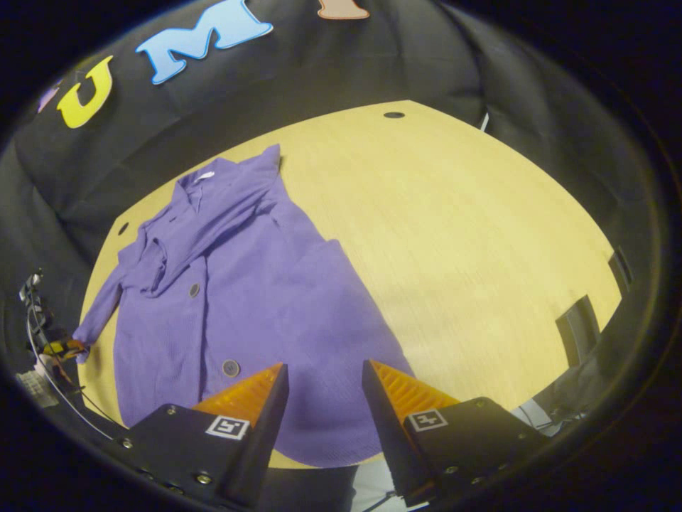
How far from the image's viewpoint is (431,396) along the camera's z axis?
8.6 centimetres

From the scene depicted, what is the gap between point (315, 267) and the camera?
0.22 metres

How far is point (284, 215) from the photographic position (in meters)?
0.26

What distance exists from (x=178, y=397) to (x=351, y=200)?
36.0 cm

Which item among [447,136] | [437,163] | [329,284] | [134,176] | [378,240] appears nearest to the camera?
[329,284]

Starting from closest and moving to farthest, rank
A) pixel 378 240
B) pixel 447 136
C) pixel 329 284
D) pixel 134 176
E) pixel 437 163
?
pixel 329 284 → pixel 378 240 → pixel 437 163 → pixel 447 136 → pixel 134 176

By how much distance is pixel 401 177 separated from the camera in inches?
11.90

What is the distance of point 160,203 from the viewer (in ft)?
1.46

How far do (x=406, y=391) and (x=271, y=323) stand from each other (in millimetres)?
156

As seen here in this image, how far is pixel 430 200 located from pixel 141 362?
1.557 ft

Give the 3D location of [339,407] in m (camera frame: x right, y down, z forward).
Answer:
(0.003, 0.139, 0.146)

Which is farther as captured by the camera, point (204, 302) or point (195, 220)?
point (195, 220)

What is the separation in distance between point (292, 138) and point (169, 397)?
0.61 m

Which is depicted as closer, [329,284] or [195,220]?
[329,284]

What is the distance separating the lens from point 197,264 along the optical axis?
0.26 meters

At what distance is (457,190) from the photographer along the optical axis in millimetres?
269

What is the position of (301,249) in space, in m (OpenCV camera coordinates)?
(-0.041, -0.008, 0.234)

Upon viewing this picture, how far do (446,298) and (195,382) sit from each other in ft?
0.93

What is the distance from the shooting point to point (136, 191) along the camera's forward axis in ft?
1.68

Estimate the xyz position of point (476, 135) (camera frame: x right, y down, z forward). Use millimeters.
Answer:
(309, -300, 368)

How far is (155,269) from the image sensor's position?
0.27 metres

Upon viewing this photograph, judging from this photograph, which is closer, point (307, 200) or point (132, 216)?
point (307, 200)

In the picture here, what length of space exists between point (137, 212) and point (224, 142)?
364 mm
